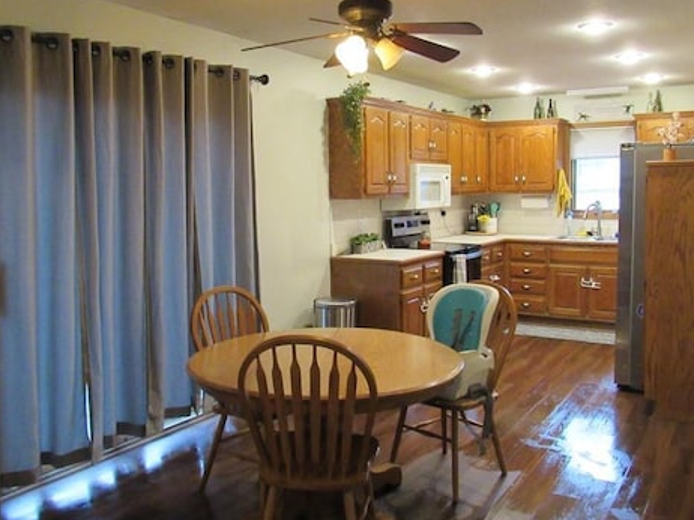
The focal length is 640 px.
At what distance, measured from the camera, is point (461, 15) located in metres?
3.58

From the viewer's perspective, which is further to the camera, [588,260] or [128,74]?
[588,260]

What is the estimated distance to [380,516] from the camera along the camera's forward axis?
2.58m

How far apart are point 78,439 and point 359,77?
347 cm

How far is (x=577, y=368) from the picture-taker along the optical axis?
5.01 meters

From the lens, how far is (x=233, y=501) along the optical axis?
9.69 ft

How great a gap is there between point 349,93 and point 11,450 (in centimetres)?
315

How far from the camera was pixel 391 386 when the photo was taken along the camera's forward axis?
2294mm

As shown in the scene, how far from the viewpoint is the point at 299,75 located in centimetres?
464

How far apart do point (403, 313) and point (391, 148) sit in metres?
1.37

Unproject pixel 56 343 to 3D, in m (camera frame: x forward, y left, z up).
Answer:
(3.11, 1.40, -0.40)

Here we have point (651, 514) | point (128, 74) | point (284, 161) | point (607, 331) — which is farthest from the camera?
point (607, 331)

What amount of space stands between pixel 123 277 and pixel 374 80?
3031 mm

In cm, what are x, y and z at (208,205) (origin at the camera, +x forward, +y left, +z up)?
(375, 82, 33)

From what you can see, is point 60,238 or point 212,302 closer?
point 60,238

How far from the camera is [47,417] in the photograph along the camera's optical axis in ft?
10.3

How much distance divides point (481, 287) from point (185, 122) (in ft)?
6.27

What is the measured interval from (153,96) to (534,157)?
4.46m

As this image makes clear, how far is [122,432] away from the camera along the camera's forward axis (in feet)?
11.6

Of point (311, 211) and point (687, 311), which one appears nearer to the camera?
point (687, 311)

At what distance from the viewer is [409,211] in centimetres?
603

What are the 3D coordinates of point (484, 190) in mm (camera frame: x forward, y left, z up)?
(6882, -1500, 764)

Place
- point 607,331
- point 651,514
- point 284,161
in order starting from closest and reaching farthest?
point 651,514, point 284,161, point 607,331
